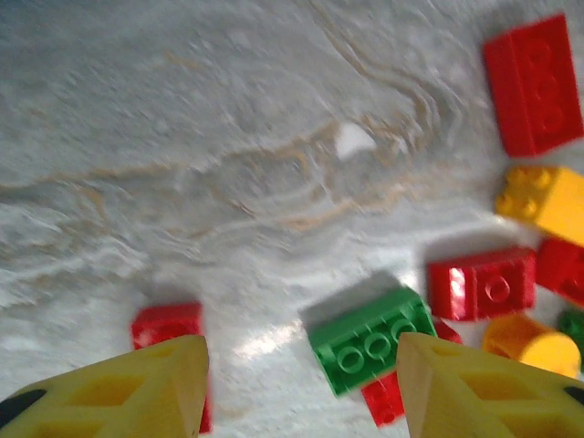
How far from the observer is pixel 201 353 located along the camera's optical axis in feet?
0.288

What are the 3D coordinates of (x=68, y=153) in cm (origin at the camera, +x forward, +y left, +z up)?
(17.0, 10.9, 3.2)

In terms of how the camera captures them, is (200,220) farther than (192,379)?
Yes

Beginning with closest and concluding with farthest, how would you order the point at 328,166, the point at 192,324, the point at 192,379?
the point at 192,379, the point at 192,324, the point at 328,166

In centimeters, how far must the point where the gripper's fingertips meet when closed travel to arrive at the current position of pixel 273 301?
10.7

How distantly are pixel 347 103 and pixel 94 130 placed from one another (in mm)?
126

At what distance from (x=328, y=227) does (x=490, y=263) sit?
90mm

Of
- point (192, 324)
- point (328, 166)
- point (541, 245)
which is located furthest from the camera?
point (541, 245)

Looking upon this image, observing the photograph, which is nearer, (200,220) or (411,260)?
(200,220)

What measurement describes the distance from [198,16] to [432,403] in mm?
181

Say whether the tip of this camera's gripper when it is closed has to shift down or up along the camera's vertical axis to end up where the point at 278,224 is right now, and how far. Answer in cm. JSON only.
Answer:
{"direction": "up", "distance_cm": 3.3}

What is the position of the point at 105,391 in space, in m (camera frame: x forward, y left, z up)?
(0.071, 0.038, -0.035)

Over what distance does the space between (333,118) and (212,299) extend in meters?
0.116

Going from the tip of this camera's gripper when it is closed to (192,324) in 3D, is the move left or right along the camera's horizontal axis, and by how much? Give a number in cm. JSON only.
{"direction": "left", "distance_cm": 5.1}

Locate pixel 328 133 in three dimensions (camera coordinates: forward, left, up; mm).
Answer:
(188, -17, 45)

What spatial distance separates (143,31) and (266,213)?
0.344ft

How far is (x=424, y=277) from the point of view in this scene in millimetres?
211

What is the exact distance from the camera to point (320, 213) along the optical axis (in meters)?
0.194

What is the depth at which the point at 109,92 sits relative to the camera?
0.168 metres

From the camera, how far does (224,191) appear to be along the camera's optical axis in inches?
7.26

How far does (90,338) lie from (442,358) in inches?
7.13

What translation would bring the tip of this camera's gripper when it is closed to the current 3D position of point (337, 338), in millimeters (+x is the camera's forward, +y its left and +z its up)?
(93, -20, -27)

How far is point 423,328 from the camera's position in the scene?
193mm

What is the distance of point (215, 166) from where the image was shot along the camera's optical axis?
0.182m

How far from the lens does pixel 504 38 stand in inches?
6.98

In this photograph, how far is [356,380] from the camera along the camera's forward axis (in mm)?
191

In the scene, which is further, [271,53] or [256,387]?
[256,387]
